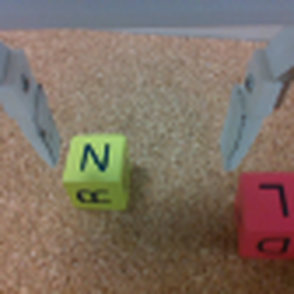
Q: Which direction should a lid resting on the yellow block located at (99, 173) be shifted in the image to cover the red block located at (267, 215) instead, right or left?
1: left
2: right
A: 2: right
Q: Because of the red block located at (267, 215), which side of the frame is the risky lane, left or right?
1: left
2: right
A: 2: right
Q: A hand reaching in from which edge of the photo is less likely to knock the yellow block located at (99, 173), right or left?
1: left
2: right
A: 2: right
